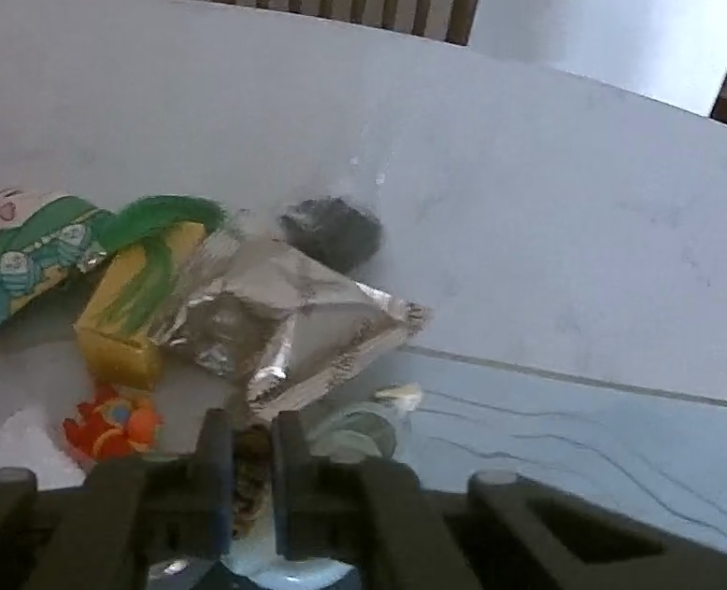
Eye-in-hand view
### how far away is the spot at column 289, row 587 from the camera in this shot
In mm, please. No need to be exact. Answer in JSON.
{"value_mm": 213}

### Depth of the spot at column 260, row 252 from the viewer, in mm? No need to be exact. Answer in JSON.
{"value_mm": 278}

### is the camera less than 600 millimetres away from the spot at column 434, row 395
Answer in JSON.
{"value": true}

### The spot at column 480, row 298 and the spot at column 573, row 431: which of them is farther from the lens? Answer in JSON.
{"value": "spot at column 480, row 298"}

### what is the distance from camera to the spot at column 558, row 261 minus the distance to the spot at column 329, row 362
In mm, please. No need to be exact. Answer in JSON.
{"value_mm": 94}

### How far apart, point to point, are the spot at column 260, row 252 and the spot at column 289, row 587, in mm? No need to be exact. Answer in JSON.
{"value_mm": 132}

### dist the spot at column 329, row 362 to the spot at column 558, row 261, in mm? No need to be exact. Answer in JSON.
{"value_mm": 153}

